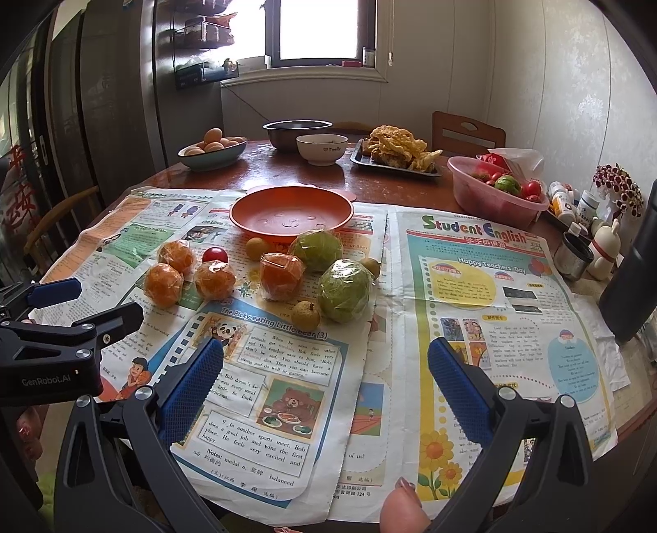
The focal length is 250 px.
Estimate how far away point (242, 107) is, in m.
1.143
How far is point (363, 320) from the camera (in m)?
0.211
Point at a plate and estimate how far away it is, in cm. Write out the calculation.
Location: (277, 213)
Edge pixels: (230, 217), (353, 211)
Size in the image = sqrt((353 - 230)^2 + (217 - 211)^2) = 123 px
True size: about 15.7 cm
Distance = focal length * true size / size in the image = 250 * 15.7 / 123 = 31.9 cm
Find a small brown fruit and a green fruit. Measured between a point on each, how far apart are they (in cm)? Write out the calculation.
Small brown fruit: at (304, 313), depth: about 19.4 cm
Green fruit: at (343, 297), depth: about 19.1 cm
Gap across the image: about 3.3 cm
Depth gap = 19.4 - 19.1 = 0.3 cm
Straight-line distance = sqrt(gap across the image^2 + depth gap^2) = sqrt(3.3^2 + 0.3^2) = 3.3 cm
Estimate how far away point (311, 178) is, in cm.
46.3
